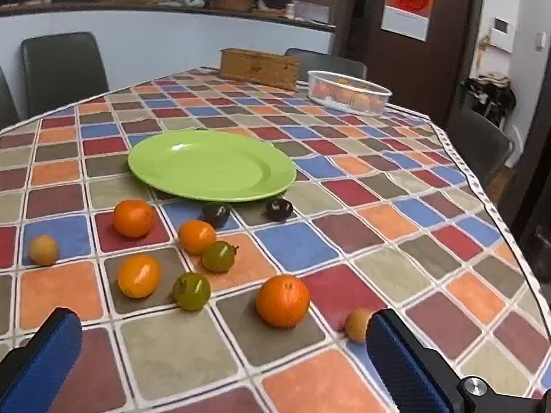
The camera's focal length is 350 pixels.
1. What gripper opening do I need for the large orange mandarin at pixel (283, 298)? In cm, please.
3.8 cm.
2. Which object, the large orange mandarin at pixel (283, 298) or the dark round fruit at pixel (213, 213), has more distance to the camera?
The dark round fruit.
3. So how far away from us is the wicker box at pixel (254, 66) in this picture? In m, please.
1.043 m.
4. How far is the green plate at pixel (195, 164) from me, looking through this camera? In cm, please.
46.5 cm.
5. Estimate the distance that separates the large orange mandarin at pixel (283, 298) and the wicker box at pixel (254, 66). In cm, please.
95.1 cm.
